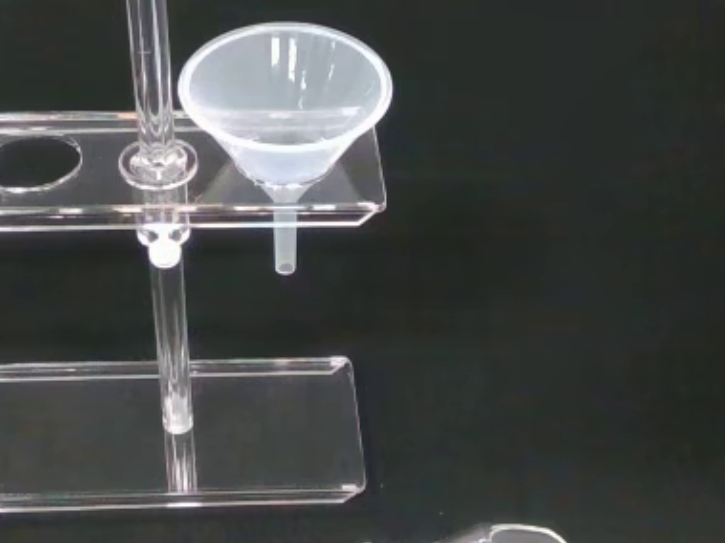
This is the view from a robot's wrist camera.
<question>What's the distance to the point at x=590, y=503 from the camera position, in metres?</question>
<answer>0.620</answer>
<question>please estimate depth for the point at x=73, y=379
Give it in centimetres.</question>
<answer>65.9</answer>
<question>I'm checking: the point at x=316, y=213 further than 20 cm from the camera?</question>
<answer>Yes.</answer>
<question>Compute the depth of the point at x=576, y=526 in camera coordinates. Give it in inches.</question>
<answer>23.9</answer>
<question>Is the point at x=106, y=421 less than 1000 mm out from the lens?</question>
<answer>Yes.</answer>
